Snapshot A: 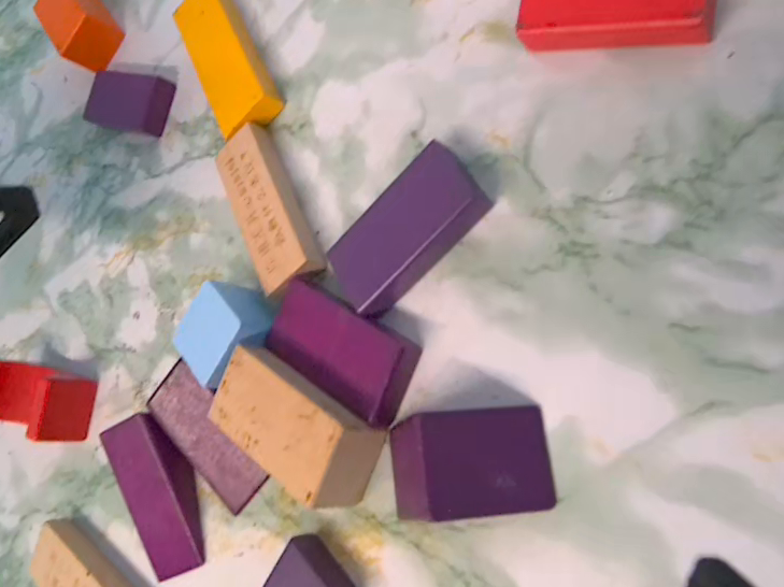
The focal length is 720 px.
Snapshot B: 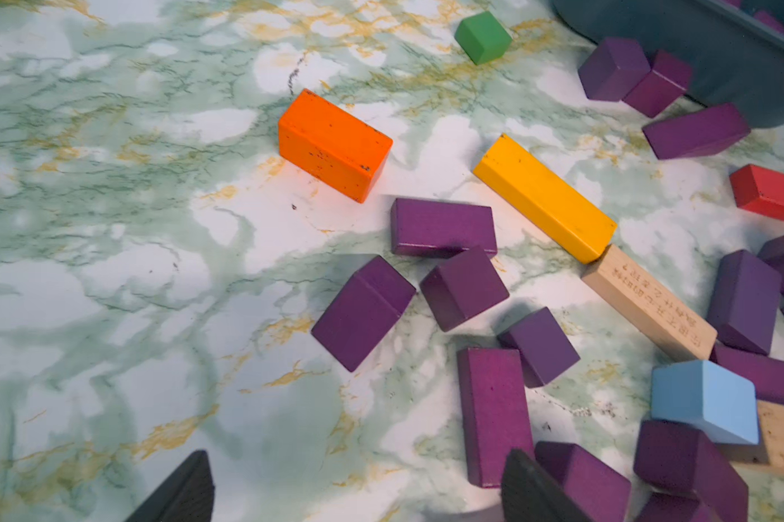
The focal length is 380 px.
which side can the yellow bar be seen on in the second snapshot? right
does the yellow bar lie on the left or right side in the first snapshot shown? left
